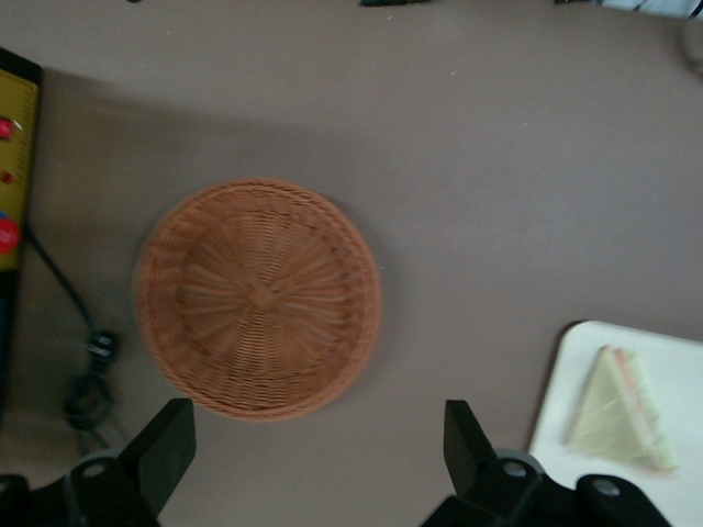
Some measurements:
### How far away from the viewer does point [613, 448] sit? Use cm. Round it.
The depth is 57cm.

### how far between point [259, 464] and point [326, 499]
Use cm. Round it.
11cm or so.

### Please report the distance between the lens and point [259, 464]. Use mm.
Roughly 589mm from the viewpoint.

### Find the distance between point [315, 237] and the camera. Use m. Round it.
Maybe 0.53m.

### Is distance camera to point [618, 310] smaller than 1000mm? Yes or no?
yes

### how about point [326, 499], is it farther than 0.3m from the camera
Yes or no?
yes

